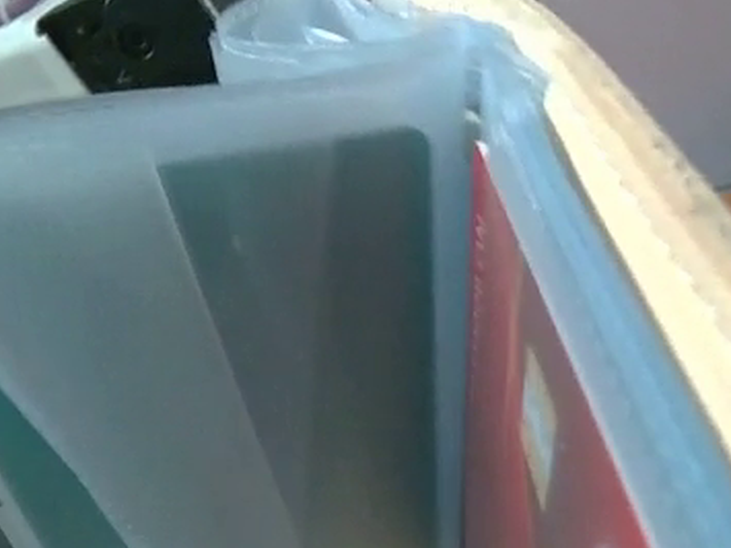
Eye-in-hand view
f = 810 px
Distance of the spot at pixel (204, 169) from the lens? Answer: 0.092 m
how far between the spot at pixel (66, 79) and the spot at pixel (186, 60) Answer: 0.166 m
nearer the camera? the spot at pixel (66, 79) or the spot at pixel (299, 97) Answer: the spot at pixel (299, 97)
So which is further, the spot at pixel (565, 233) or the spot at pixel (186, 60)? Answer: the spot at pixel (186, 60)
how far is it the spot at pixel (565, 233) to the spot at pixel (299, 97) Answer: 0.031 m
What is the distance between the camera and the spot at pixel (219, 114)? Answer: 0.089 m
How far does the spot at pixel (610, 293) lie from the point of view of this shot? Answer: 0.080 m
